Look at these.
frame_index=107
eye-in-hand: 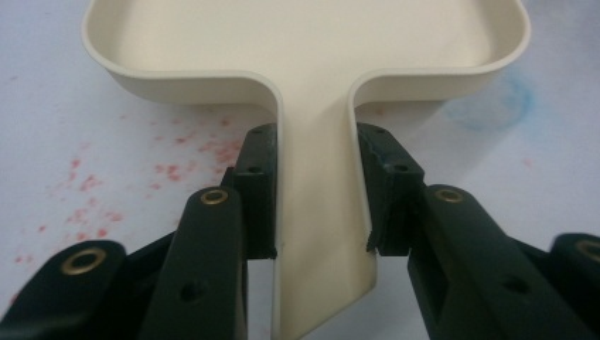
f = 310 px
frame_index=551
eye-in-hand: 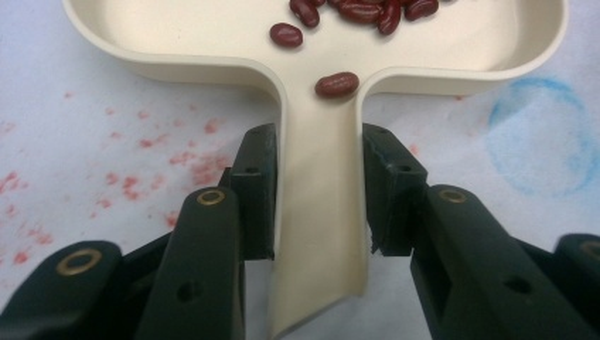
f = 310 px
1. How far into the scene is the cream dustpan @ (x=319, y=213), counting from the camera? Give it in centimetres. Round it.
10 cm
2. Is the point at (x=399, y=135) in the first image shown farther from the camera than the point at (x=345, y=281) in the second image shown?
Yes
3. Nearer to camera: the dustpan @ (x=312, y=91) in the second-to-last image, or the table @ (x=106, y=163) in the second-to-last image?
The dustpan
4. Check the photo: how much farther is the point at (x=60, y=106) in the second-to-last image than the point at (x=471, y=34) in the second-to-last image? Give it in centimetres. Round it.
3 cm
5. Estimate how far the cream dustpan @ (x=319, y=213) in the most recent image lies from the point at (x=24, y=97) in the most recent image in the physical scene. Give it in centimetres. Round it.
12 cm
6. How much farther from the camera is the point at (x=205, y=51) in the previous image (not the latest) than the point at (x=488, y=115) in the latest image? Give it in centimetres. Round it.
2 cm
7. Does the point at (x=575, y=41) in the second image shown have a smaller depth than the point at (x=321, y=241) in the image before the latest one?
No
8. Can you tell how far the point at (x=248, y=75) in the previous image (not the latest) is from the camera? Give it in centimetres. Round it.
10 cm
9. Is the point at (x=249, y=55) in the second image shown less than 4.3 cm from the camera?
No
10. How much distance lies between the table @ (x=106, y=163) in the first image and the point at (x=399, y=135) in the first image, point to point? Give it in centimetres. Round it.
15 cm
